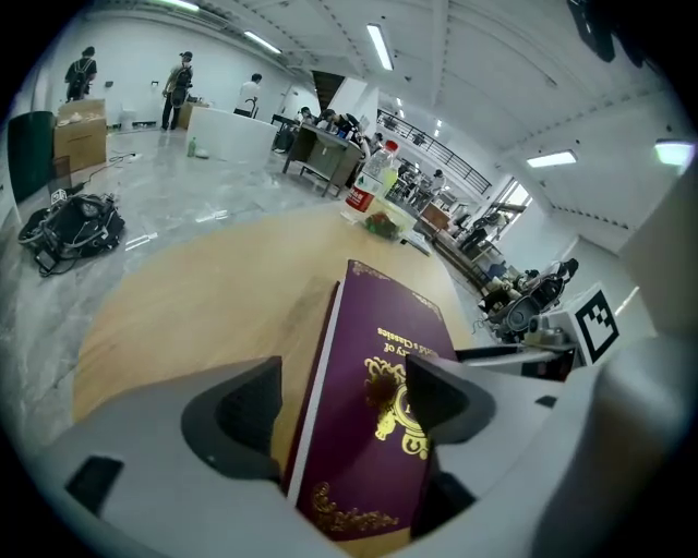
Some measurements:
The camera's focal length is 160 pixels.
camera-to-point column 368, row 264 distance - 12.0 in.
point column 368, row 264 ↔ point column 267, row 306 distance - 8.0 in.
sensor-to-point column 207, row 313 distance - 4.4 in.
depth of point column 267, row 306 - 5.8 in.
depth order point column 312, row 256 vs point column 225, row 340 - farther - Point column 312, row 256.
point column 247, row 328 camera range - 4.8 in.
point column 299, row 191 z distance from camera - 68.7 in.
